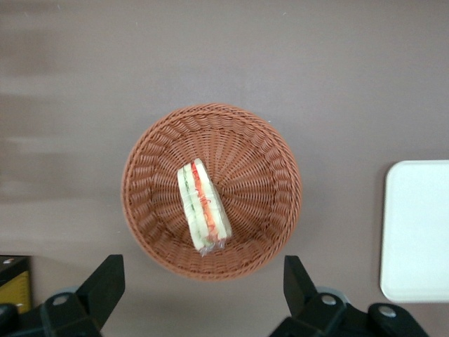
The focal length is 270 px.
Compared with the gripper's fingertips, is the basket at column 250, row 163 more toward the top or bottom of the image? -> top
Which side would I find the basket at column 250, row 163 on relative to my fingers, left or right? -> right
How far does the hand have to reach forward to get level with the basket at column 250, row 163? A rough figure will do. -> around 32 cm
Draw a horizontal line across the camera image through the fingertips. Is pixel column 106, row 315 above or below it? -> below
